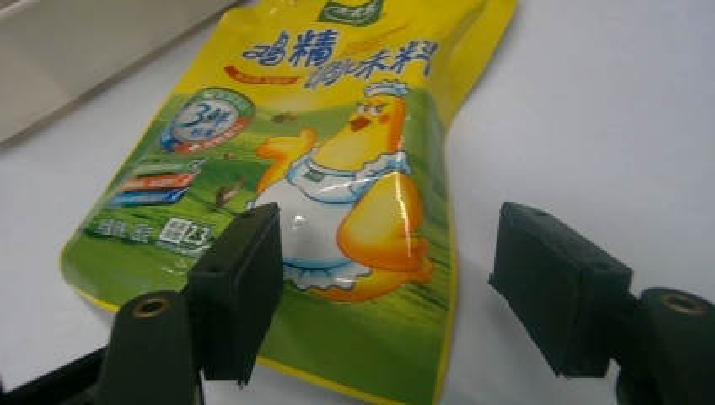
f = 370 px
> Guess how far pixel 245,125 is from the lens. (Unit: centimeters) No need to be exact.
Approximately 15 centimeters.
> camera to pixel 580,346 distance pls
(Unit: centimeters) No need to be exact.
The depth is 7 centimeters.
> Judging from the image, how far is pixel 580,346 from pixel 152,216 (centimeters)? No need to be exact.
About 12 centimeters apart.
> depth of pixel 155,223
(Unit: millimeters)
Approximately 119 millimeters.
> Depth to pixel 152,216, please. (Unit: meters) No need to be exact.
I'd say 0.12 meters.
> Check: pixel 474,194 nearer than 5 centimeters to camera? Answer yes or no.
No
